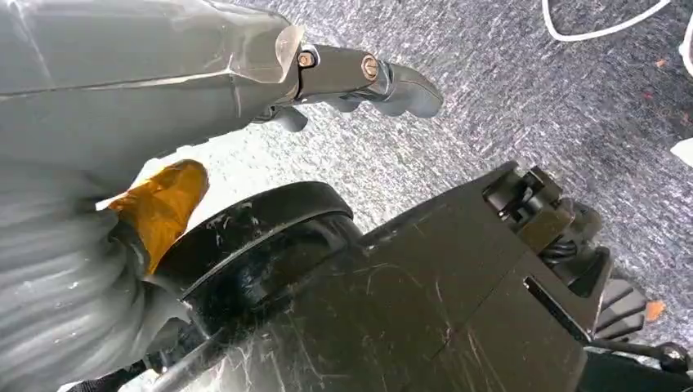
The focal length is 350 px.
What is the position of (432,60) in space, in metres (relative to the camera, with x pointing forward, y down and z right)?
(0.570, -0.224, 0.131)

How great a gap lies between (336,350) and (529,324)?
7.7 cm

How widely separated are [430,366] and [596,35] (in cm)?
54.7

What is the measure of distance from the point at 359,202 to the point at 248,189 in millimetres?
276

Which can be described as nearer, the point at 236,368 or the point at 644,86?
the point at 236,368

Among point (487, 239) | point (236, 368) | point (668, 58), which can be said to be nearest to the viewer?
point (236, 368)

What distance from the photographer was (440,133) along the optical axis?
57.3 cm

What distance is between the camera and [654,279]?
0.46 m

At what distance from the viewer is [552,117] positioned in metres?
0.50

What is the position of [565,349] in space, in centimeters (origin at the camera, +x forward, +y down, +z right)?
(12.9, 5.7, 7.9)

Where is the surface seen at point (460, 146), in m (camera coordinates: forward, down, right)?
(0.560, -0.082, 0.172)

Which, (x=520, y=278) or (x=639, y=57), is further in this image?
(x=639, y=57)

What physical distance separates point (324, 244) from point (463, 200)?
0.233ft

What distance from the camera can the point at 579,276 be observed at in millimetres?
188

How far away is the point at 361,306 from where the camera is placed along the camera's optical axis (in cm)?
10.9

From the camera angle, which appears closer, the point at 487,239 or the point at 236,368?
the point at 236,368

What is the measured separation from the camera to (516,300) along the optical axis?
13.4cm

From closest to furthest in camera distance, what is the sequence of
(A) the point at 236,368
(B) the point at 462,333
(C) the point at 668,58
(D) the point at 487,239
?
(A) the point at 236,368 → (B) the point at 462,333 → (D) the point at 487,239 → (C) the point at 668,58

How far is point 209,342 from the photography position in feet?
0.32

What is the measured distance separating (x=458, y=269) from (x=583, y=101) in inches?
18.70

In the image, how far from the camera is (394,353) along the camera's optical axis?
10.4 centimetres

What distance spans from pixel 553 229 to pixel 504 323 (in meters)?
0.07

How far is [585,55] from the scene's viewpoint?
47.6 centimetres
